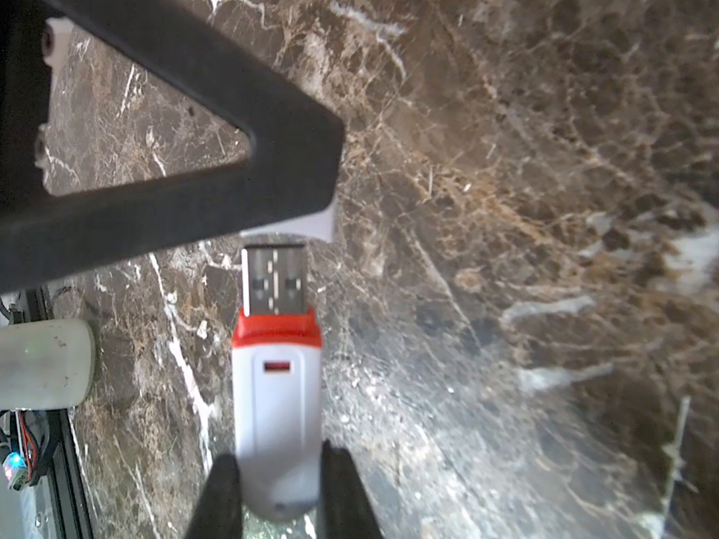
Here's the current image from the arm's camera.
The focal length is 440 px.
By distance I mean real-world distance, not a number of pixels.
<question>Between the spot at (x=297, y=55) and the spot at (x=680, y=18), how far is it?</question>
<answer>Approx. 14.2 centimeters.</answer>
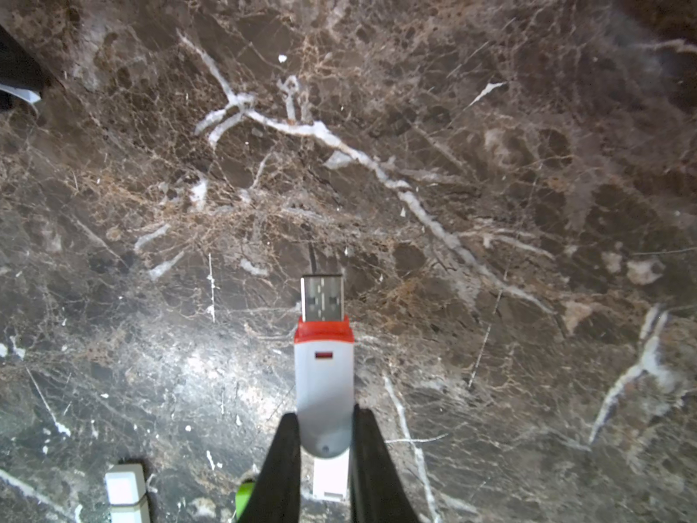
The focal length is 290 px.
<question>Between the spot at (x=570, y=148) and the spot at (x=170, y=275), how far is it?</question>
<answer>Approx. 21.1 centimeters.</answer>
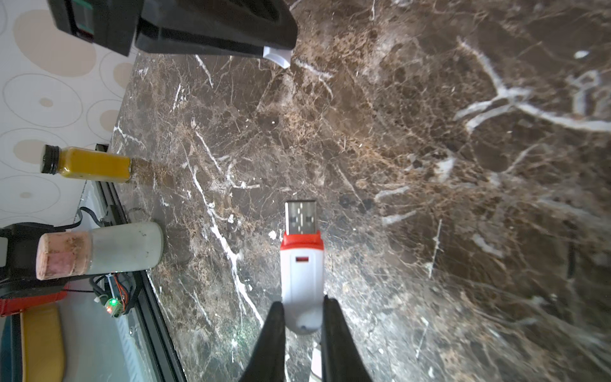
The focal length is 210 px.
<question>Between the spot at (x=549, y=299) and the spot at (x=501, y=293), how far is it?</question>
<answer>Approx. 1.8 centimeters.</answer>
